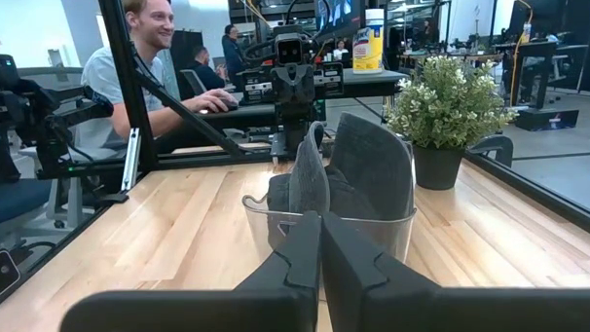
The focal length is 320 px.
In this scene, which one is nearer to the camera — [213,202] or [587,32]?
[213,202]

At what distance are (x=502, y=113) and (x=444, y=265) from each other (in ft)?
0.880

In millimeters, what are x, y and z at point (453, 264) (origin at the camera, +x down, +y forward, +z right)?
(116, 370, 186)

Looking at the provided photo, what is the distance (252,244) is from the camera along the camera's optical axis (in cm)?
43.7

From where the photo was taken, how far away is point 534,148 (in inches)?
136.46

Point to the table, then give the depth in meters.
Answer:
(176, 218), 0.524 meters

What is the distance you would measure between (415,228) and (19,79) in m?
0.830

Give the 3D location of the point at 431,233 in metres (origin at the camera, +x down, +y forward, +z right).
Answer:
(0.093, 0.434, 0.188)

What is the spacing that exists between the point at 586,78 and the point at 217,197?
6.131 metres

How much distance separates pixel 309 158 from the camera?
0.322m

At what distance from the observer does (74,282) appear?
0.380 metres

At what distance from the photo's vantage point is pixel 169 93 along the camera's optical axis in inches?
28.38

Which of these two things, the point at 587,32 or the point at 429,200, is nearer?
the point at 429,200

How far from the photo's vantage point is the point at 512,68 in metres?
4.586

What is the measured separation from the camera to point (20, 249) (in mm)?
403

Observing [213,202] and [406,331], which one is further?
[213,202]

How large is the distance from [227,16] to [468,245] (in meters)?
5.060

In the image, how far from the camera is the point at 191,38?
4886mm
